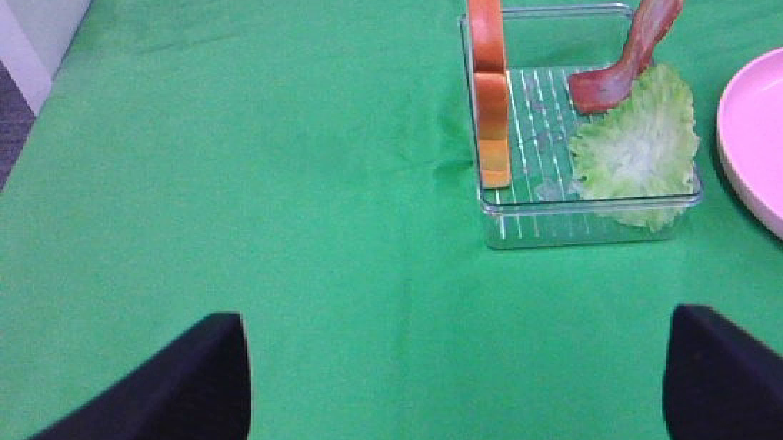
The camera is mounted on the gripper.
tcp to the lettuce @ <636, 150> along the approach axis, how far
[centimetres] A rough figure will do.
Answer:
36 centimetres
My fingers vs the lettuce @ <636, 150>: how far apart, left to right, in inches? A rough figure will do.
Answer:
5 inches to the right
